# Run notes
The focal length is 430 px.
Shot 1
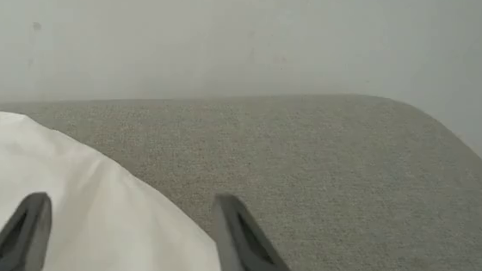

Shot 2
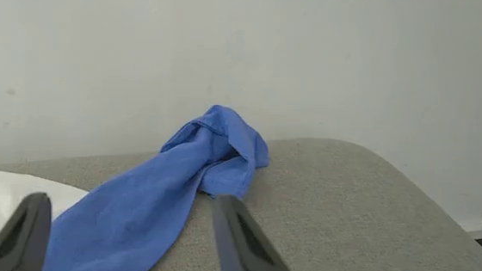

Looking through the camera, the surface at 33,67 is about 51 cm away.
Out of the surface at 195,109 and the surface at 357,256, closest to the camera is the surface at 357,256.
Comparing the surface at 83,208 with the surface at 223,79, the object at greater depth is the surface at 223,79.
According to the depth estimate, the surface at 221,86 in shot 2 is 59 cm from the camera.
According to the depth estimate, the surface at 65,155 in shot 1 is 25 cm from the camera.
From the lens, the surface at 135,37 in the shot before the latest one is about 52 cm away.
